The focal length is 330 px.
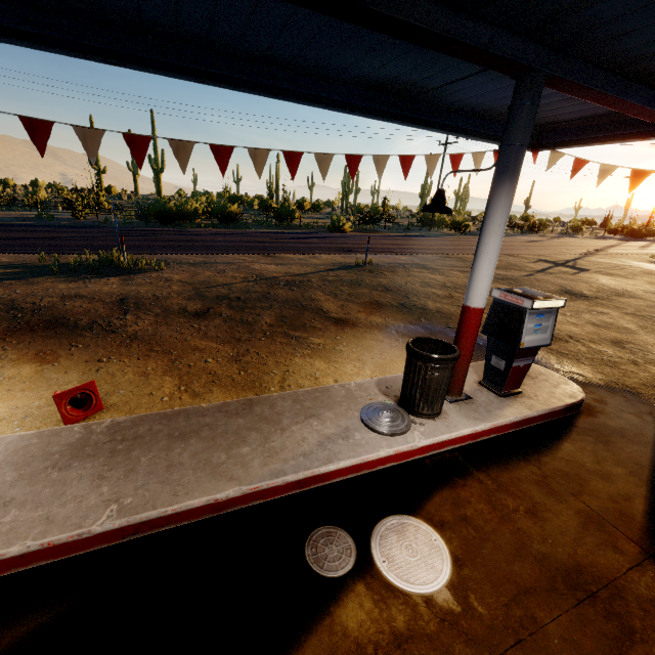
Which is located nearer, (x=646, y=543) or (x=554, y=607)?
(x=554, y=607)

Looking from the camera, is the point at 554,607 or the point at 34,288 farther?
the point at 34,288

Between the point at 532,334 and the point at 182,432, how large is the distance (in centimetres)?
462

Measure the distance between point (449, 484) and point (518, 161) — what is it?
3.60 metres

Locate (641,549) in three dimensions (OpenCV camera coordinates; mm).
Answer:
(2842, 2007, 2967)

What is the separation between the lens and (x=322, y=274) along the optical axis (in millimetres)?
11242

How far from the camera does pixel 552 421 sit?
4.75 meters

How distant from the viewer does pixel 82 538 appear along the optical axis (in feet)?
8.21

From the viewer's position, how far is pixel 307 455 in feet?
11.3

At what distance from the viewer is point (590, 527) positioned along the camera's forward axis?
313 centimetres

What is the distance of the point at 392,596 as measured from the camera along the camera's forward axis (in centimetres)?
244

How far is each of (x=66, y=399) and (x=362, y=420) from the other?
11.4ft

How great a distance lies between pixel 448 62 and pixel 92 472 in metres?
5.72

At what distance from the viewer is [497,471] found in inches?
147

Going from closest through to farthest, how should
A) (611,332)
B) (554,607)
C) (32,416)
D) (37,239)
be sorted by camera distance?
1. (554,607)
2. (32,416)
3. (611,332)
4. (37,239)

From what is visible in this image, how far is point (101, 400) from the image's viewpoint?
4258 mm

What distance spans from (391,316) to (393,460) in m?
4.95

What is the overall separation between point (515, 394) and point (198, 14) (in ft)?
19.9

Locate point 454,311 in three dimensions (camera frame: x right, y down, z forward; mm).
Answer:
(3456, -430, 8883)

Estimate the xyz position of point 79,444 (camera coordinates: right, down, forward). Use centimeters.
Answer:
(-252, 119, 332)

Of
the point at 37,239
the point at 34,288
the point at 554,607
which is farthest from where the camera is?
the point at 37,239

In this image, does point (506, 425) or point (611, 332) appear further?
point (611, 332)

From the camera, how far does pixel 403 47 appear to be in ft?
11.6
